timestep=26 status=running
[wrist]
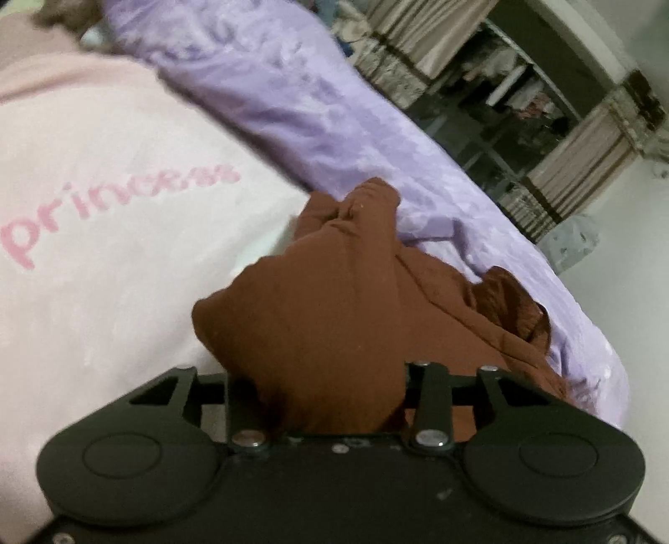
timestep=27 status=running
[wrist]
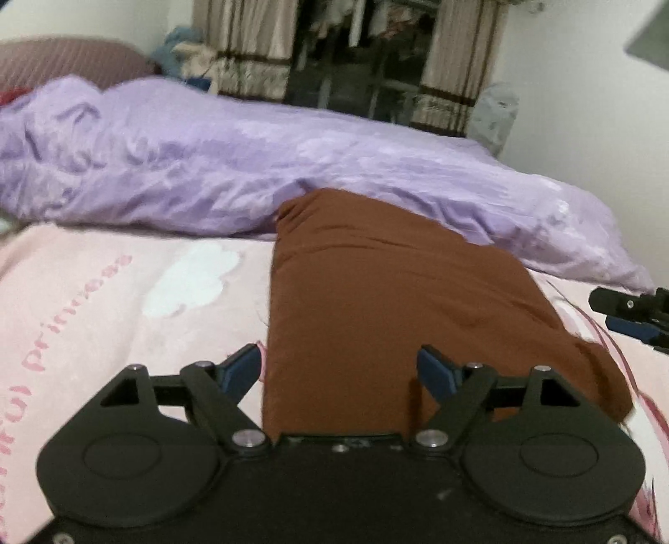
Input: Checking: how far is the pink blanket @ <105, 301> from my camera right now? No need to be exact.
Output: 27 centimeters
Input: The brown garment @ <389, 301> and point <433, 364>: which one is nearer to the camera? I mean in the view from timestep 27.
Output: point <433, 364>
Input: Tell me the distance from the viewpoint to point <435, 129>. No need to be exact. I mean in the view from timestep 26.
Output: 303 centimeters
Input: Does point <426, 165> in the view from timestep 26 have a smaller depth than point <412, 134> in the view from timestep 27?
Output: yes
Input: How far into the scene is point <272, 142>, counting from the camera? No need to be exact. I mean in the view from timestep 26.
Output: 33 centimeters
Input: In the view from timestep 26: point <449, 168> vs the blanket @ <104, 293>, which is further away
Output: point <449, 168>
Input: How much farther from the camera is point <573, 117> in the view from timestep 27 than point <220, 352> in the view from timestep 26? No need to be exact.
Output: 130 centimeters
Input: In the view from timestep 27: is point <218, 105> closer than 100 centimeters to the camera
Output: no
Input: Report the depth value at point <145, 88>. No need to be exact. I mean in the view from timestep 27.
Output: 100 centimeters
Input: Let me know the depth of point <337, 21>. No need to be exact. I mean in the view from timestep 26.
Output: 172 centimeters
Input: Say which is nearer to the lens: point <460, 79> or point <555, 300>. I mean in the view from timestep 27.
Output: point <555, 300>
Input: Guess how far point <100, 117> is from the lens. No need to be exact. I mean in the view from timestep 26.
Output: 20 centimeters
